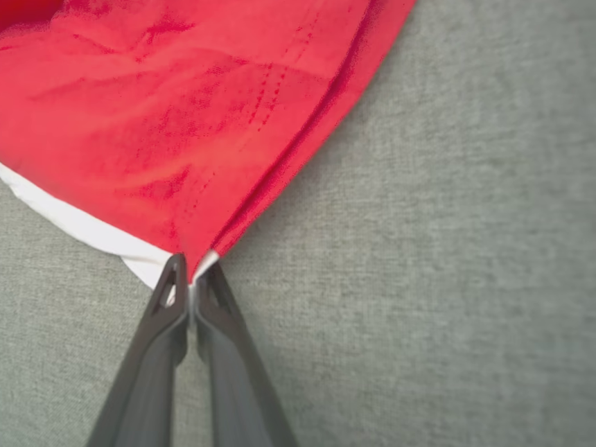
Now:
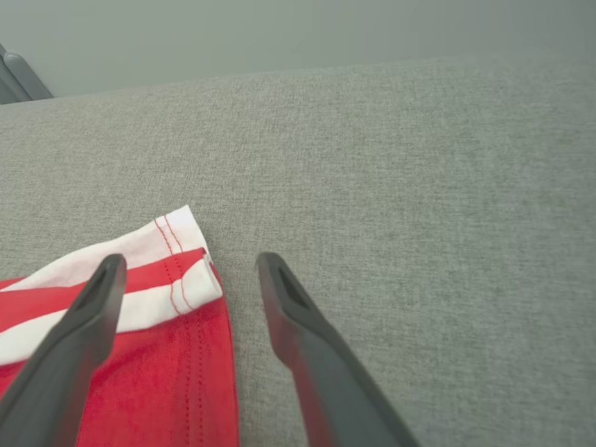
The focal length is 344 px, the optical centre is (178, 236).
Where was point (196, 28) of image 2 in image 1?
out of view
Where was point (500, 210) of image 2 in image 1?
out of view
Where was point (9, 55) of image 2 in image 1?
out of view
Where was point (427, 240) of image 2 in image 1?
out of view
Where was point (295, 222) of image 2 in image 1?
out of view
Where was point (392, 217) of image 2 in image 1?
out of view
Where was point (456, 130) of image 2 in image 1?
out of view
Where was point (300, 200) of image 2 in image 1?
out of view
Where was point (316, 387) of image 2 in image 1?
on the gripper
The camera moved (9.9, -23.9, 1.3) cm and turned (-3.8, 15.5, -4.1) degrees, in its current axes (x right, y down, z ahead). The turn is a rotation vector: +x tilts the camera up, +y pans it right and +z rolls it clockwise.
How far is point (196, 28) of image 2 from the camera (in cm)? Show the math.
Same point in image 1: out of view, so can't triangulate
Depth ≈ 45.0 cm
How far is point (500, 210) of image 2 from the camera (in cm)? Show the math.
Same point in image 1: out of view, so can't triangulate
Depth ≈ 13.0 cm
